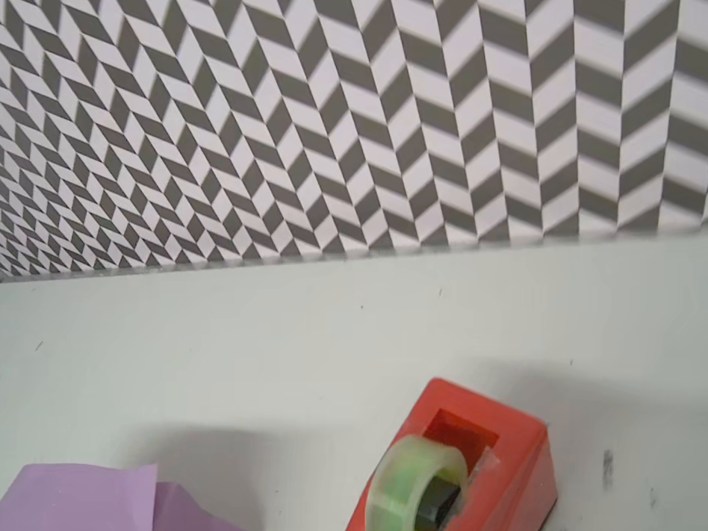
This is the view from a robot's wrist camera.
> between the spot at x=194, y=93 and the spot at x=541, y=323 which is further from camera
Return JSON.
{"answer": "spot at x=194, y=93"}
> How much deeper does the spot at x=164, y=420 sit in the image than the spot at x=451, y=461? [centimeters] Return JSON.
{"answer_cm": 19.6}
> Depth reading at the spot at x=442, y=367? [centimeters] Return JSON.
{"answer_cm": 33.3}
